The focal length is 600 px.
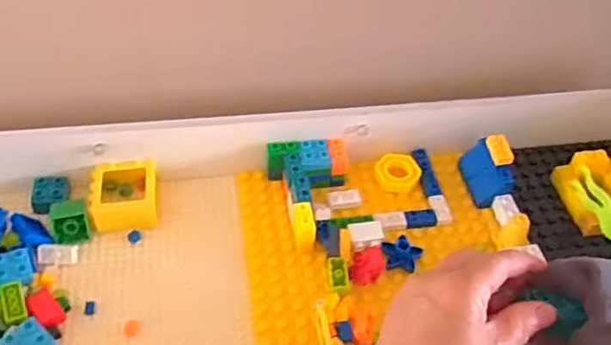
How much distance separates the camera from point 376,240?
1.876ft

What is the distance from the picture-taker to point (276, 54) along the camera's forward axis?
1117 mm

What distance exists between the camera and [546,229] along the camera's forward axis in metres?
0.61

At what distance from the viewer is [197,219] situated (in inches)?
23.79

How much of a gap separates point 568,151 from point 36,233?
55.9 cm

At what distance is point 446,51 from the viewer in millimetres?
1202

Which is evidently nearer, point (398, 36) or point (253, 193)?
point (253, 193)

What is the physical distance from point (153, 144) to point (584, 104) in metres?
0.48

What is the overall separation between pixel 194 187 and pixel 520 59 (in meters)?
0.75

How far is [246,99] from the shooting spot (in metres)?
1.15

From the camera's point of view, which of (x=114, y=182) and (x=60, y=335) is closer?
(x=60, y=335)

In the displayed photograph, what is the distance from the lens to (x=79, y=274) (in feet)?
1.78

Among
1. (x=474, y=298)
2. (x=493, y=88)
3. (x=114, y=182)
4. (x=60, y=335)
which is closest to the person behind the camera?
(x=474, y=298)

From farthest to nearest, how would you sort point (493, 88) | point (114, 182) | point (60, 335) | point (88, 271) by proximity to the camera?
point (493, 88) > point (114, 182) > point (88, 271) > point (60, 335)

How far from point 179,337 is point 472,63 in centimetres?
87.8

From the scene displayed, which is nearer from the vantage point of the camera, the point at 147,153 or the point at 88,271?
the point at 88,271

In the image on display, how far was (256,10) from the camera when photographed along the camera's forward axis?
3.578 ft

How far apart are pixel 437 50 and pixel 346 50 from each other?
0.608ft

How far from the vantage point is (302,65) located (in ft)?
3.84

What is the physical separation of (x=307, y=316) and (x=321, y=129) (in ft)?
0.65

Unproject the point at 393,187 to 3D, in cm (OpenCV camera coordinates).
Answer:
(9.2, 1.5, 63.2)

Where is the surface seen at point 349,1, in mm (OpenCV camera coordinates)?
(85, -332, 1172)

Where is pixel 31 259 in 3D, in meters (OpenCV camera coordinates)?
(-0.243, 0.077, 0.535)
